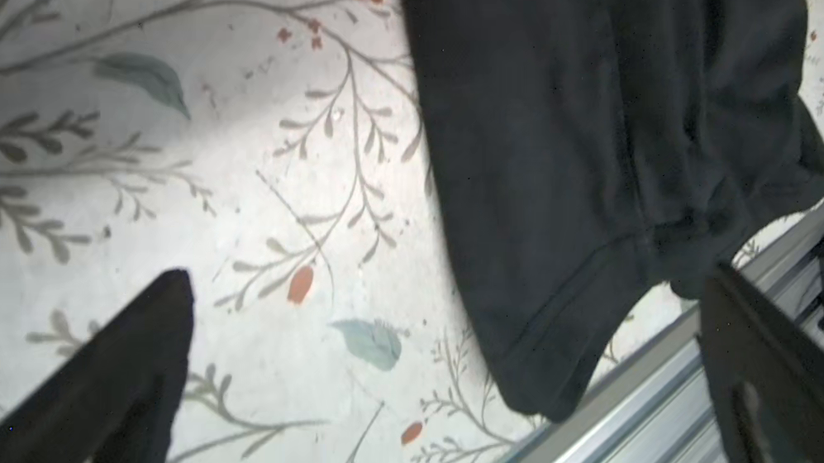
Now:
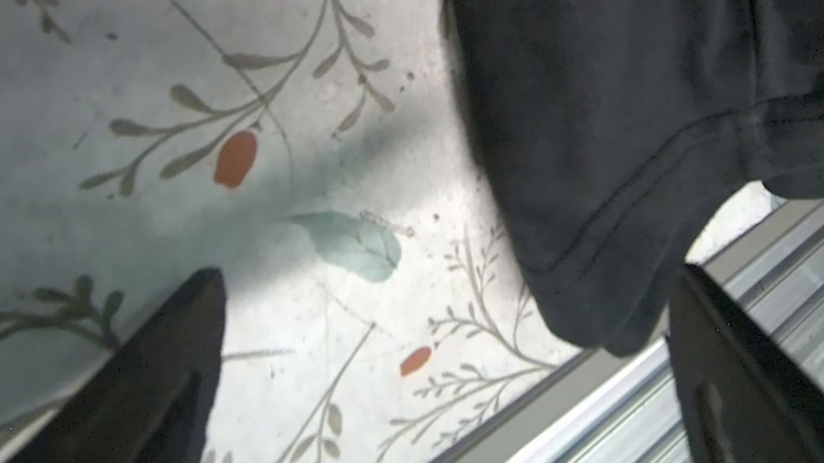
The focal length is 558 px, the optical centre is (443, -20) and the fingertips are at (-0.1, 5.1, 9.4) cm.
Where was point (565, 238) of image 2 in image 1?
[514, 333]
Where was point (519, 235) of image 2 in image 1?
[481, 332]
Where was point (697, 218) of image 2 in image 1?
[613, 316]
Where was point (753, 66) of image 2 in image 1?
[638, 203]
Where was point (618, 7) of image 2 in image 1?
[540, 171]
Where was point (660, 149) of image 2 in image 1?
[581, 265]
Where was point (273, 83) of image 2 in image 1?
[323, 233]
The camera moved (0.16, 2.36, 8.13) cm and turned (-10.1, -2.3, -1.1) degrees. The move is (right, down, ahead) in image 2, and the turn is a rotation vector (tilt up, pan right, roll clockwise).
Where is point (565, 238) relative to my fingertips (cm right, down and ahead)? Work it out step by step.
Match in image 1: (514, 333)
Lens distortion: small
Without the rotation = (514, 333) rotated by (10.1, 2.3, 1.1) degrees = (524, 211)
Shift in x = 524 − 565 = -41 px
Pixels from centre = 524 − 443 = 81 px
Depth = (focal length × move right − pixels from centre × move ahead) / shift = (558 × 0.16 − 81 × 8.13) / (-41) = (89.28 − 658.53) / (-41) = -569.25 / (-41) = 13.9 cm
Right of the camera ≈ 3.0 cm
Down from the camera ≈ 6.0 cm
Offset = (right, down, depth) − fingertips = (3.0, 6.0, 13.9) − (-0.1, 5.1, 9.4) = (3.1, 0.9, 4.5) cm
Is that point where the fingertips would close? no
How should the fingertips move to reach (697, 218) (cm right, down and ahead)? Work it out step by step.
Match in image 1: (613, 316)
Lens distortion: small
Without the rotation = (613, 316) rotated by (10.1, 2.3, 1.1) degrees = (617, 200)
Shift in x = 617 − 697 = -80 px
Pixels from centre = 617 − 443 = 174 px
Depth = (focal length × move right − pixels from centre × move ahead) / shift = (558 × 0.16 − 174 × 8.13) / (-80) = (89.28 − 1414.62) / (-80) = -1325.34 / (-80) = 16.6 cm
Right of the camera ≈ 7.5 cm
Down from the camera ≈ 6.6 cm
Offset = (right, down, depth) − fingertips = (7.5, 6.6, 16.6) − (-0.1, 5.1, 9.4) = (7.6, 1.5, 7.2) cm
Is that point where the fingertips would close? no
